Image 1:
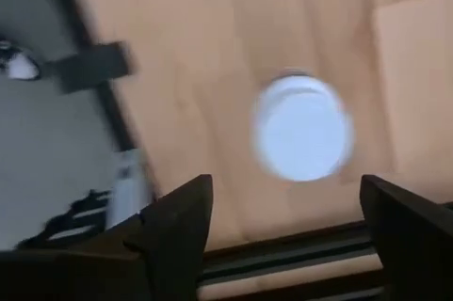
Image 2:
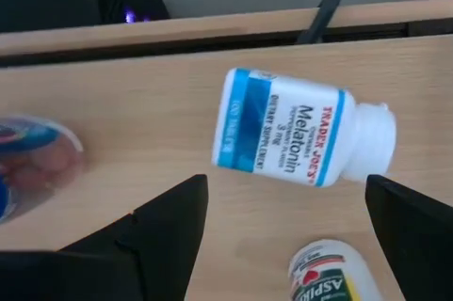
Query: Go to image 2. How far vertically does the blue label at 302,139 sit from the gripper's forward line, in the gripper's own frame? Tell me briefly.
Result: Target offset 0.4 cm up.
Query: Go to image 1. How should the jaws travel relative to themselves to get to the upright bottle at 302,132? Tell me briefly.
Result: It's 0.8 cm right, 0.8 cm up and 3.5 cm forward.
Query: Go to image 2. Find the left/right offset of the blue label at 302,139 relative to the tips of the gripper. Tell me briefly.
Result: Roughly 0.8 cm right for the blue label at 302,139.
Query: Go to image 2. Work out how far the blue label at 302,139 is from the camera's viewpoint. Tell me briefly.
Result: The depth is 13.9 cm.
